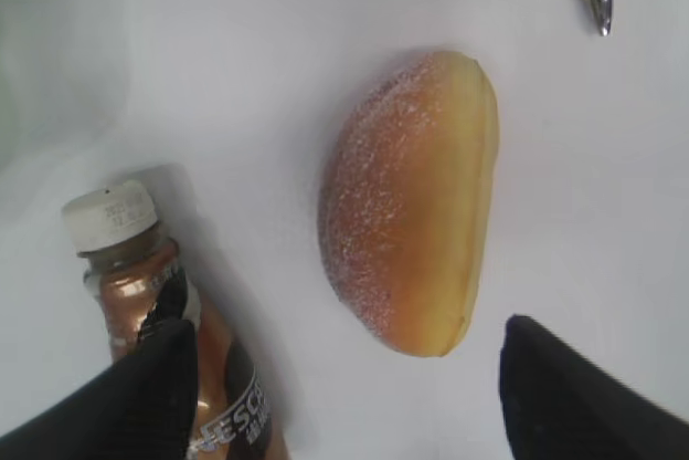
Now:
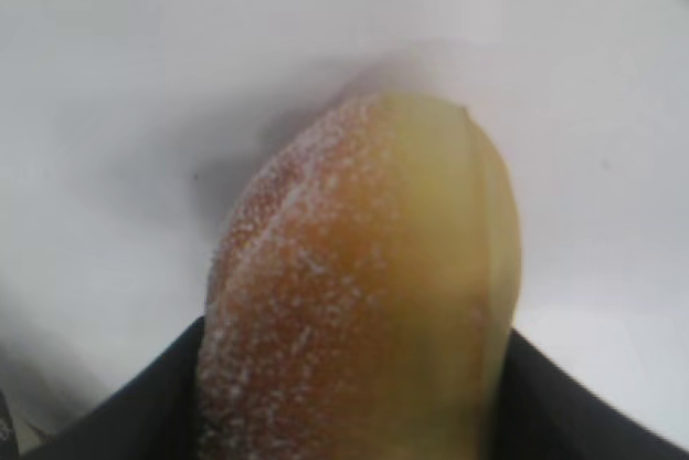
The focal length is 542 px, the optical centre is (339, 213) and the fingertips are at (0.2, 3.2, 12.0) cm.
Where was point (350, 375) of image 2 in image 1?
[422, 157]
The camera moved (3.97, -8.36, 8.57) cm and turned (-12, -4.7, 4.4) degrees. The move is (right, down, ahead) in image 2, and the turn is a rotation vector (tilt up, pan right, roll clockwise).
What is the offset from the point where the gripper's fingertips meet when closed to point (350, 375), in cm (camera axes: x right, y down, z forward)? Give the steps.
In image 1: (422, 157)
Lens distortion: small
With the camera's turn undone = (422, 157) rotated by (12, 4.7, -4.4) degrees = (464, 28)
Parallax in y = 28 − 375 = -347 px
Pixels from centre = 28 − 213 = -185 px
Depth = (focal length × move down − pixels from centre × move ahead) / parallax = (542 × (-8.36) − (-185) × 8.57) / (-347) = (-4531.12 − (-1585.45)) / (-347) = -2945.67 / (-347) = 8.5 cm
Right of the camera = (x − centre x) × depth / focal length = (350 − 339) × 8.5 / 542 = 0.2 cm
Down from the camera = (y − centre y) × depth / focal length = (375 − 213) × 8.5 / 542 = 2.5 cm
From the fingertips = (right, down, depth) − fingertips = (0.2, 2.5, 8.5) − (0.2, 3.2, 12.0) = (0.0, -0.7, -3.5) cm
If I closed now, would that point be between the fingertips? no
